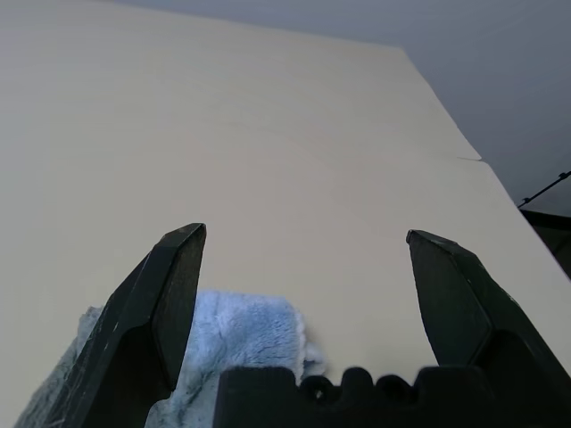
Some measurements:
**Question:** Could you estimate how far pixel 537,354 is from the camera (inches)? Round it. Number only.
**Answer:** 3

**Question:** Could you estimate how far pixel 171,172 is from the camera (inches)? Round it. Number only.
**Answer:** 12

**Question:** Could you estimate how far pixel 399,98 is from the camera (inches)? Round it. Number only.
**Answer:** 19

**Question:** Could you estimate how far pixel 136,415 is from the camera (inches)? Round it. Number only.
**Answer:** 3

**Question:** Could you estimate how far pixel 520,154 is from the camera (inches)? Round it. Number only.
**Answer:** 37

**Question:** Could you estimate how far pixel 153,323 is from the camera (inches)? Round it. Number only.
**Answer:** 3

